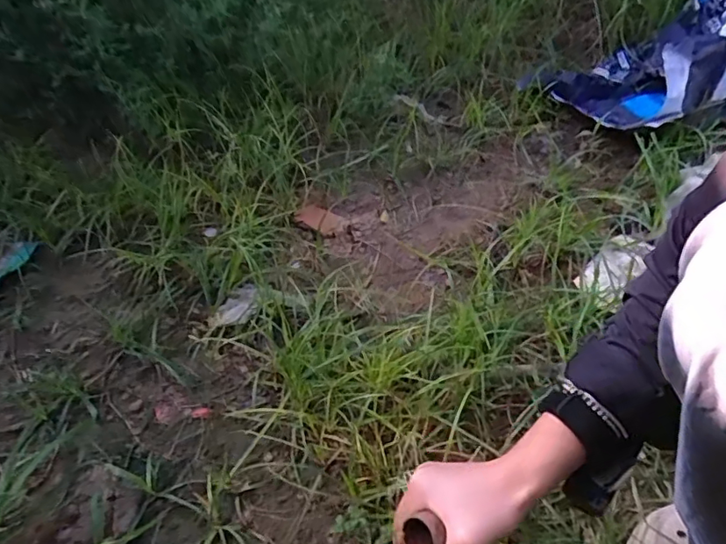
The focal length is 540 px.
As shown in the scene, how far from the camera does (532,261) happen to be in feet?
2.544

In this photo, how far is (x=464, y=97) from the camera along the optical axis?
3.694 ft

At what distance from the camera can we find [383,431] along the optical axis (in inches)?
22.41

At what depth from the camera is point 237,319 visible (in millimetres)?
718

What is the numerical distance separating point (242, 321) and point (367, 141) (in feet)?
1.651

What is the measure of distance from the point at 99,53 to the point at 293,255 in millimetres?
541

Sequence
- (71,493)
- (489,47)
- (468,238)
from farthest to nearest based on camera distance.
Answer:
(489,47) > (468,238) > (71,493)

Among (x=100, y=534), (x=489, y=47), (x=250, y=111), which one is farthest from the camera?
(x=489, y=47)

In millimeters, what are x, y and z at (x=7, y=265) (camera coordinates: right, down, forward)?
(-534, -10, 818)

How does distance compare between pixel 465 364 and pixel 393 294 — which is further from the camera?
pixel 393 294

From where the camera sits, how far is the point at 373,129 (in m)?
1.076

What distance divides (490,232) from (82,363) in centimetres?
59.7

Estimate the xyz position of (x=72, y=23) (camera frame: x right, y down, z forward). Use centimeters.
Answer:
(-47.7, -40.8, 89.3)

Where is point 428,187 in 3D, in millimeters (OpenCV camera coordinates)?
(114, -147, 948)

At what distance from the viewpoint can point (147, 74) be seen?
1.027 metres

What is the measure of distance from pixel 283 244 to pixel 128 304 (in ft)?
0.766

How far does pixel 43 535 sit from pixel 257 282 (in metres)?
0.377

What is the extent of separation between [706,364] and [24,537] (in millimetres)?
622

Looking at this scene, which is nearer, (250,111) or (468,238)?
(468,238)

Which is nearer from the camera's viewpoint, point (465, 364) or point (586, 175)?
point (465, 364)

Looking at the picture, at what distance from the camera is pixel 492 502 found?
1.235 ft

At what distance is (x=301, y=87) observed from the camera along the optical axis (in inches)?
44.14

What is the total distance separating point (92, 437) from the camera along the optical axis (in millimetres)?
618
